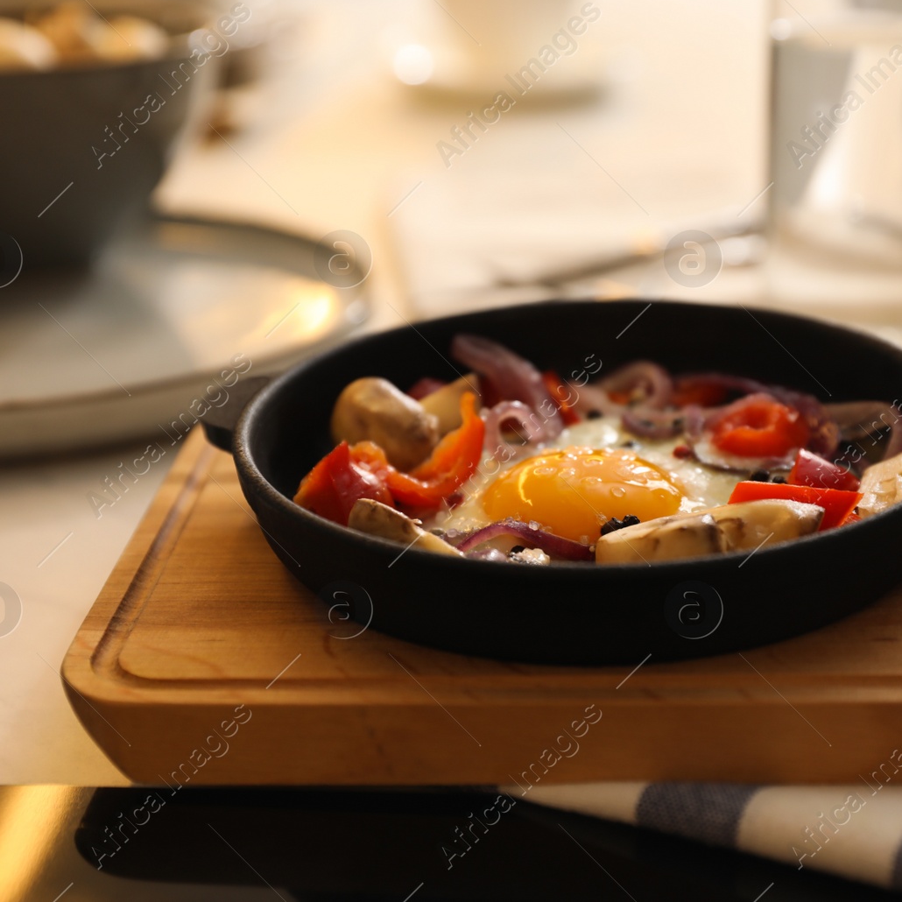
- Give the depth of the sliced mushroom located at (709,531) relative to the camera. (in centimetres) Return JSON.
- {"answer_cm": 38.7}
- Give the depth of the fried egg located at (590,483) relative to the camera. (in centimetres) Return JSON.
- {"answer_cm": 43.8}
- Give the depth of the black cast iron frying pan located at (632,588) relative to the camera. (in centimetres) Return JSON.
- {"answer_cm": 37.0}
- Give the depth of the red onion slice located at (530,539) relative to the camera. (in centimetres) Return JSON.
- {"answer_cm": 41.6}
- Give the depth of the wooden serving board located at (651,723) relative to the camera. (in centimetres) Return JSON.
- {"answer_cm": 38.1}
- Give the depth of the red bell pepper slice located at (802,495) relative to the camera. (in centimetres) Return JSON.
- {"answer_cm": 42.0}
